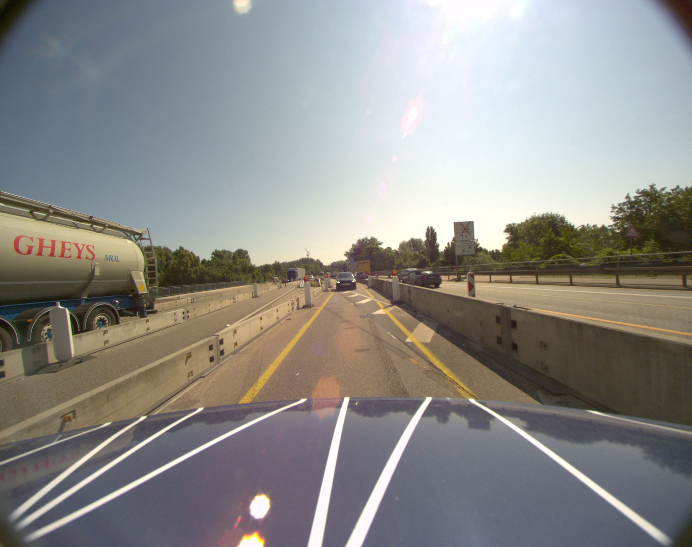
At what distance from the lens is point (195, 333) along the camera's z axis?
799 centimetres

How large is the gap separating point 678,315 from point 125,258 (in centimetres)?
1662

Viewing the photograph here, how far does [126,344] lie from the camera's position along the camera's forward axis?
6787 mm

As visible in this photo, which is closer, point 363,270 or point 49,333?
point 49,333

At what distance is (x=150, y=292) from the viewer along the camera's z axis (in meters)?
9.72

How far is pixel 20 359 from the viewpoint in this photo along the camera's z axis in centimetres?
444

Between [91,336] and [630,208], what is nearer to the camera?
[91,336]

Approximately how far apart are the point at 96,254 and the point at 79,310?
169 centimetres

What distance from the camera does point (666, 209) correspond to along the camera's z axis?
16406 millimetres

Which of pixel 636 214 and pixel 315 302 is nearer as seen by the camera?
pixel 315 302

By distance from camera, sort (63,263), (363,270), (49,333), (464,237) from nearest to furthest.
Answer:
1. (49,333)
2. (63,263)
3. (464,237)
4. (363,270)

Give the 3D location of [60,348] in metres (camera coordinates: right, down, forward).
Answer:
(-5.77, 1.45, 4.88)

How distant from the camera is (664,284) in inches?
434

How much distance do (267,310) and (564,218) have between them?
3071 inches

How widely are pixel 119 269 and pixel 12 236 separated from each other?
2840 millimetres

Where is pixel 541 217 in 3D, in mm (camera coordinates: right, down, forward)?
(52733, -16047, 66066)

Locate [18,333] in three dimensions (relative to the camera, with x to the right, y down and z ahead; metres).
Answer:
(-7.06, 1.22, 5.22)

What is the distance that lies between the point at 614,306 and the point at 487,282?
12.4 meters

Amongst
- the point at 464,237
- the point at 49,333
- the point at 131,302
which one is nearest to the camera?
the point at 49,333

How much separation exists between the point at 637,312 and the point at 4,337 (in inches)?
609

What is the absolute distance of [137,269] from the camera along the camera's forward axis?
8.86m

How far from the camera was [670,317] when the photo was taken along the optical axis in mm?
6246

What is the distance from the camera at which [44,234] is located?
6.01 meters
